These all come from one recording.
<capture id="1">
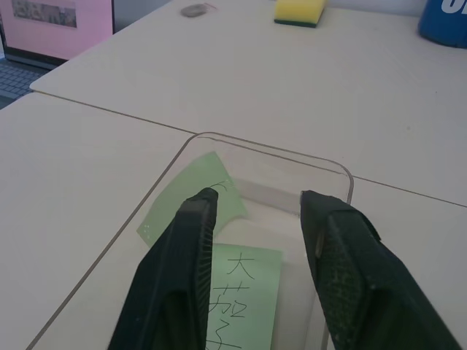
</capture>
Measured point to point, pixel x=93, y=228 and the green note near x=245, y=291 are 11.9 cm apart.
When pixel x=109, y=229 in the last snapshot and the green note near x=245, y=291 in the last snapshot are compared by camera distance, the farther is pixel x=109, y=229 in the last snapshot.
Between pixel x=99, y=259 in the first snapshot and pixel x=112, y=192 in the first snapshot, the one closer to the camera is pixel x=99, y=259 in the first snapshot.
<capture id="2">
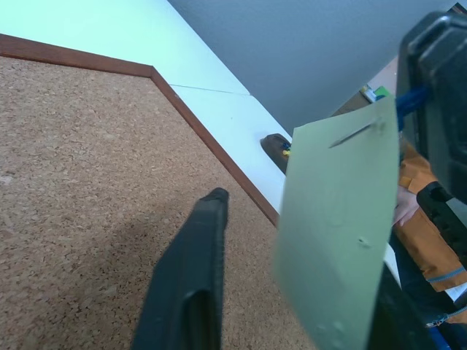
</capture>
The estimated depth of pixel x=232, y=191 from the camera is 24.1 cm.
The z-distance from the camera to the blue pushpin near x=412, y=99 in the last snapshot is 7.1 cm.
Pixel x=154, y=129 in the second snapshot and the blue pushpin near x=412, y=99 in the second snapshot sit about 18.6 cm from each other.
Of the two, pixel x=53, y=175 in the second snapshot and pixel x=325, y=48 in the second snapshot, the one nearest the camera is pixel x=53, y=175 in the second snapshot.
